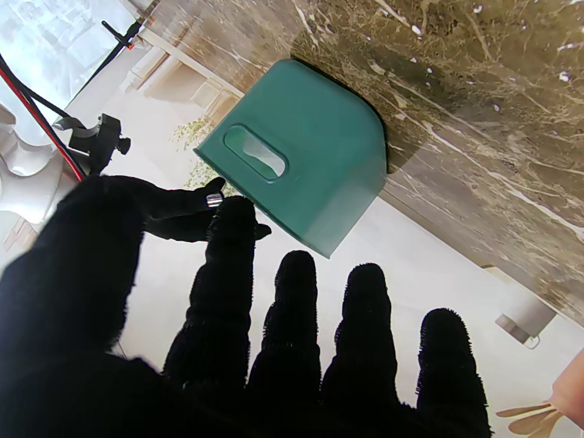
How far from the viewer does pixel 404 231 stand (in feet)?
2.11

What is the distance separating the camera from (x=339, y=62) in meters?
0.30

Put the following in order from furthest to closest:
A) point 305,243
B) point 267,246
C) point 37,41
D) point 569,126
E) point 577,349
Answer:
point 37,41 → point 267,246 → point 577,349 → point 305,243 → point 569,126

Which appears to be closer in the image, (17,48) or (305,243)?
(305,243)

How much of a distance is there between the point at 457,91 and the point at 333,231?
221 mm

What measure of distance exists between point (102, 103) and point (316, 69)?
951 mm

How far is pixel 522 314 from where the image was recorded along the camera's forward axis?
544 mm

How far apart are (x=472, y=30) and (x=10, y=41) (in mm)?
2761

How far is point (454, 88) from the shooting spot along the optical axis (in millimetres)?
225

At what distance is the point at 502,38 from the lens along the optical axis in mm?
170

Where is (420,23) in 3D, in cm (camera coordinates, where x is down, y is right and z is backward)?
(-11.1, 7.2, -19.7)

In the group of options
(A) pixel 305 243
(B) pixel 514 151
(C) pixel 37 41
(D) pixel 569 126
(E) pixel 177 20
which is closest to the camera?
(D) pixel 569 126

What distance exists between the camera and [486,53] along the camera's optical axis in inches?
7.20

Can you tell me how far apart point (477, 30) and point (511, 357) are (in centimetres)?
53.0

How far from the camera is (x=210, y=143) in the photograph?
0.34 metres

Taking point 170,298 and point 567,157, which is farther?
point 170,298

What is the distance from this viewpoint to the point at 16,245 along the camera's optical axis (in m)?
0.88

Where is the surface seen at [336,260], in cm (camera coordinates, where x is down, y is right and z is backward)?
(8.3, 8.5, -66.6)

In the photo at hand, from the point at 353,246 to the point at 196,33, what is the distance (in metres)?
0.48

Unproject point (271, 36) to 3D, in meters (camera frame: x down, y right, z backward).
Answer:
(-0.194, -0.023, -0.355)

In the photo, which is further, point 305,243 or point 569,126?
point 305,243

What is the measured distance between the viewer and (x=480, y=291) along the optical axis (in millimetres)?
574

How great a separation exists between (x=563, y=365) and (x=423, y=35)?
0.55 m
